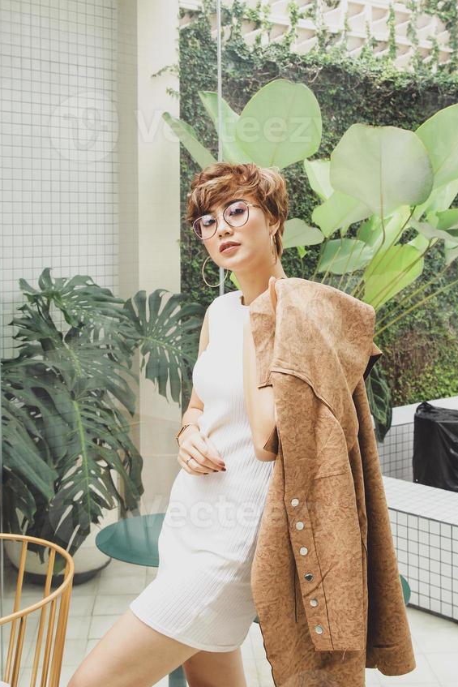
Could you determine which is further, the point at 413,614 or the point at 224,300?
the point at 413,614

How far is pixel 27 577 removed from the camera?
1910 mm

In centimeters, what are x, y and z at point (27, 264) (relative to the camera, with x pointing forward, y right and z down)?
(183, -47, -18)

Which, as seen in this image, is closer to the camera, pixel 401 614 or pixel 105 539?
pixel 401 614

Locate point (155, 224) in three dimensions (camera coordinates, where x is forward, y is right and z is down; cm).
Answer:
(197, -18, -30)

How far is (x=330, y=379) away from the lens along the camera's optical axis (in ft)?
3.72

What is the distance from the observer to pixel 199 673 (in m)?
1.40

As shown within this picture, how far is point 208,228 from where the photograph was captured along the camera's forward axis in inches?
52.3

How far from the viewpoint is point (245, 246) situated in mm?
1295

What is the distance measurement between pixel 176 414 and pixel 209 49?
37.9 inches

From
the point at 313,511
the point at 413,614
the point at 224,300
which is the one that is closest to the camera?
the point at 313,511

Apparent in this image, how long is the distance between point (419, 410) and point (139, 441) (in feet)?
4.23

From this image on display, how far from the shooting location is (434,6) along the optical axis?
274 centimetres

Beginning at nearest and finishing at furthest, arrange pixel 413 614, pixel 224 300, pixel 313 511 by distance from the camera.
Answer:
1. pixel 313 511
2. pixel 224 300
3. pixel 413 614

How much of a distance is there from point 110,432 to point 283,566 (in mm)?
884

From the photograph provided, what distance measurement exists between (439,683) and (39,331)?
139 cm

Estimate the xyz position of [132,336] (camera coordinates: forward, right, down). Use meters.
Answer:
(1.96, -0.24, -0.02)

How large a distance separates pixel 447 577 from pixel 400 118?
5.11 ft

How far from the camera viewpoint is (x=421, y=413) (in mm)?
2879

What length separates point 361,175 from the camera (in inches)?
78.3

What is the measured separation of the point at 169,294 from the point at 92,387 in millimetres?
311

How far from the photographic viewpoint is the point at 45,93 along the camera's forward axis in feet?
5.91

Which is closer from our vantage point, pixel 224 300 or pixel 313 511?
pixel 313 511
